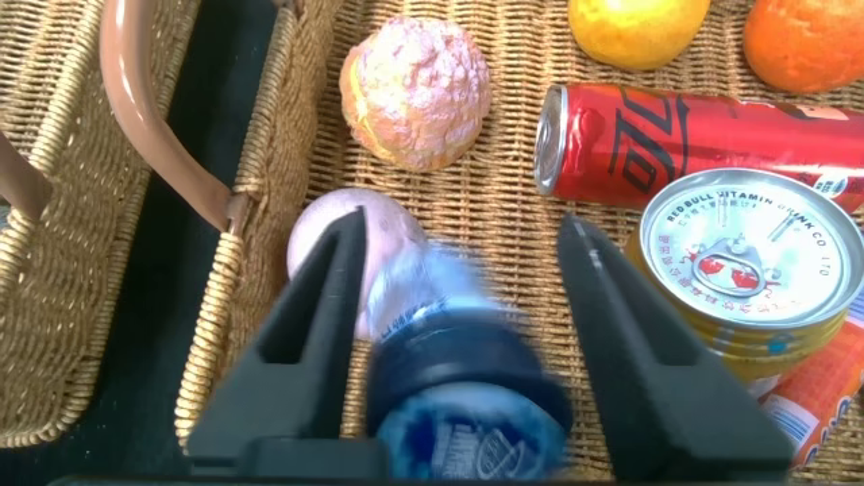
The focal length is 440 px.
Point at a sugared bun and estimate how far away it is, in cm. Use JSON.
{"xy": [413, 92], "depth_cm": 19.4}
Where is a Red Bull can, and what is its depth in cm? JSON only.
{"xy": [749, 263], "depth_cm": 13.3}
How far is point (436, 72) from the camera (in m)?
0.195
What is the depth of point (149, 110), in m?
0.130
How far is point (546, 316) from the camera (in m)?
0.225
